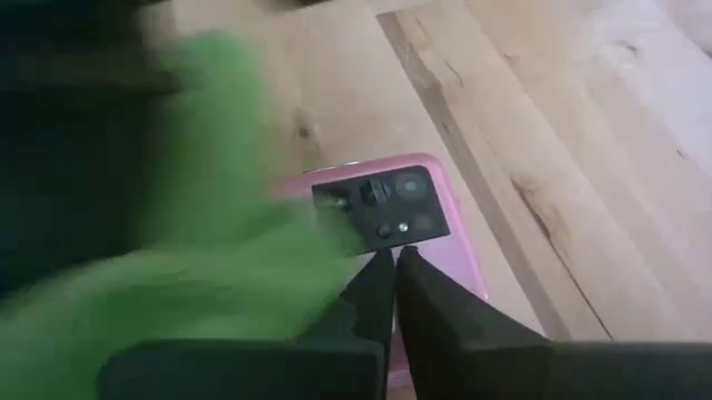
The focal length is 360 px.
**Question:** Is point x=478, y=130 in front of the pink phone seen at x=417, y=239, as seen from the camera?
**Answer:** no

